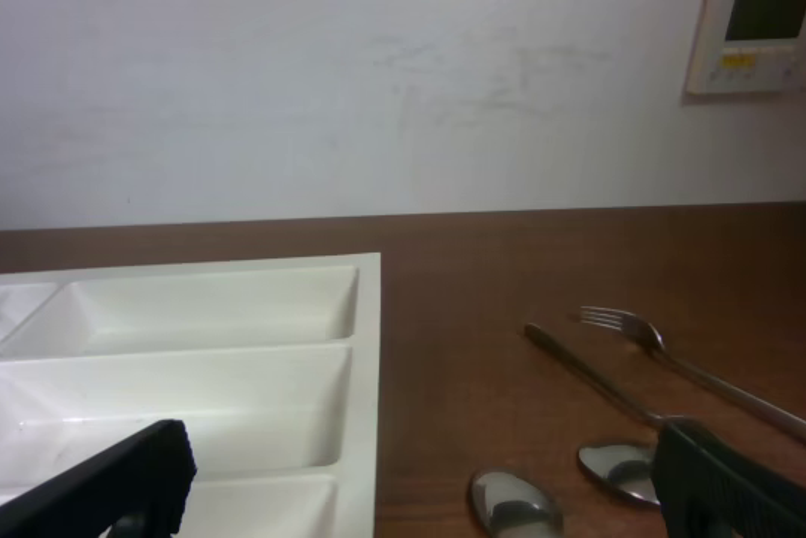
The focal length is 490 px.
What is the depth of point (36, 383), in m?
0.318
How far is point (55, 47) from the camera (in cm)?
52.9
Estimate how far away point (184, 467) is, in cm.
9.3
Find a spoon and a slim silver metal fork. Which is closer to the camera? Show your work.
Spoon: pixel (518, 513), depth ≈ 26.3 cm
Slim silver metal fork: pixel (618, 320), depth ≈ 40.9 cm
Comparison: 26.3 < 40.9
Answer: spoon
